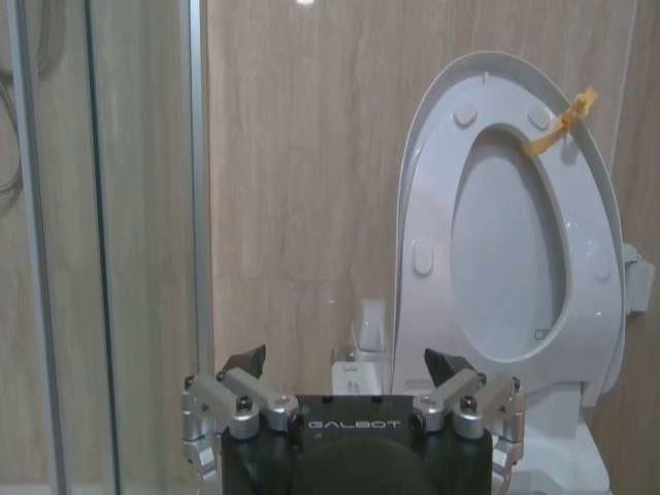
Question: How far off is the point at (532, 243) from the point at (434, 227) in inches? Answer in a sentence.
Answer: I get 7.8 in.

Question: Not the pixel distance, the real one: how far is the point at (108, 355) from the point at (402, 114) in inches? Tell me briefly.
Answer: Estimated: 29.0 in.

Question: Of the point at (108, 355) and the point at (532, 243), is the latter farther from the camera? True or false?
Answer: True.

Question: How distant is the point at (241, 116) from the point at (199, 273) in inches? Tell me briefly.
Answer: Estimated: 12.7 in.

Question: What's the depth of the point at (434, 227) in this frame in inches? Tell me briefly.
Answer: 22.5 in from the camera.

Question: Tell me which of the point at (135, 62) and the point at (402, 114) is more distant from the lens. Tell me briefly.
Answer: Looks like the point at (402, 114).

